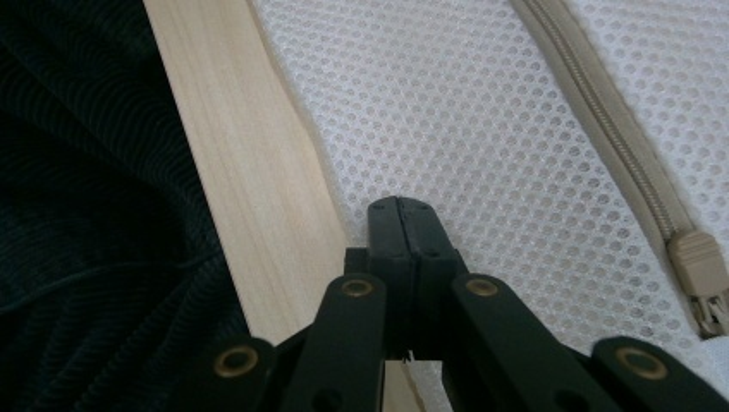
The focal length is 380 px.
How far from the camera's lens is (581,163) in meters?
0.108

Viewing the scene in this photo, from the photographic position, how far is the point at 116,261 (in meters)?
0.147

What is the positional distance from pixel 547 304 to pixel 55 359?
0.585 feet

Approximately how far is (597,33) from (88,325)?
0.205 m

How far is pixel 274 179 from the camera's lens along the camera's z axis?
123 millimetres

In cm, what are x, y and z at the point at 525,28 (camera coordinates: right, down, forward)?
(5.0, -5.5, 11.5)

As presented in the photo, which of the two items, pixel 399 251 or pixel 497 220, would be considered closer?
pixel 399 251

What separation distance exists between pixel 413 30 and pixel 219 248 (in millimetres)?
101

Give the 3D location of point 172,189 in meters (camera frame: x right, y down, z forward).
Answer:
(-0.074, -0.006, 0.143)

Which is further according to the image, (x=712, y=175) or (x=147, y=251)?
(x=147, y=251)

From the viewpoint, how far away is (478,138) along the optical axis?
0.113 meters

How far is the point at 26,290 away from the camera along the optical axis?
0.142 meters

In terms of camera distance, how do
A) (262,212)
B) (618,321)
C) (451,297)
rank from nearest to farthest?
(451,297)
(618,321)
(262,212)

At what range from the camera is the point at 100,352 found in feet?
0.462

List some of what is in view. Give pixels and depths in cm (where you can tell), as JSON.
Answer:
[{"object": "mesh", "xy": [447, 139]}, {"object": "beige zipper", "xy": [621, 172], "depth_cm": 10.6}]

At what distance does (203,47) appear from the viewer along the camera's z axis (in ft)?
0.430

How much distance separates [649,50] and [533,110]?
0.037 metres

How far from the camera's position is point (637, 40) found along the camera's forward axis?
0.110 meters
